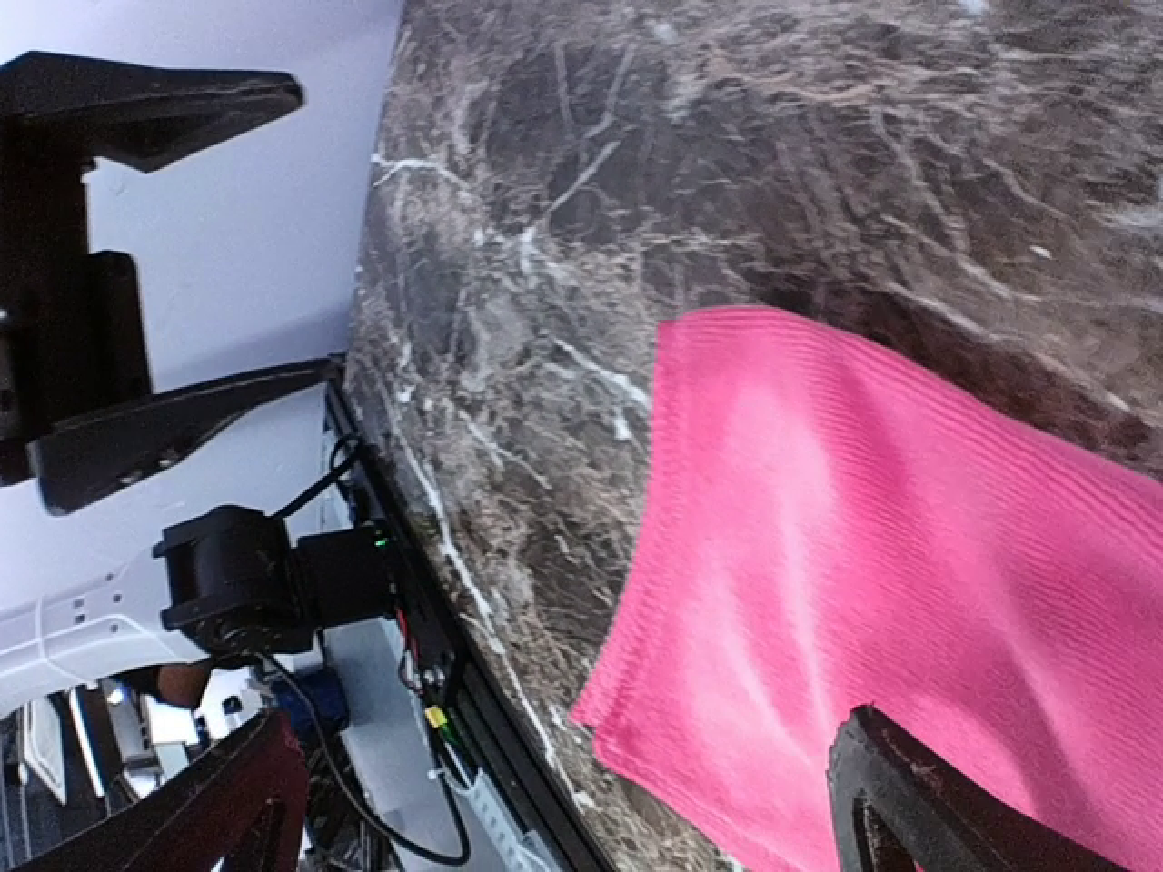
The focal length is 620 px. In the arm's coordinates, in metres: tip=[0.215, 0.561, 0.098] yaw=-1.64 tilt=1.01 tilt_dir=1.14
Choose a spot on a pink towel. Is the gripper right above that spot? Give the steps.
Pink towel: at (862, 536)
Spot straight below the gripper: (798, 645)
Offset right in the image: about 0.013 m
Offset up in the image: about 0.029 m
Image right, in the arm's axes = (cos(yaw), sin(yaw)) = (cos(-1.64), sin(-1.64)) = (-0.069, -0.998)
Image up, in the arm's axes = (-sin(yaw), cos(yaw)) = (0.998, -0.069)
Move = offset right * image right + offset up * image up = 0.013 * (-0.069, -0.998) + 0.029 * (0.998, -0.069) = (0.028, -0.015) m
New position = tip + move = (0.215, 0.561) + (0.028, -0.015) = (0.243, 0.546) m
Distance to move = sqrt(0.028^2 + (-0.015)^2) = 0.032 m
Lined up (within 0.02 m)? 0.032 >= 0.02, so no
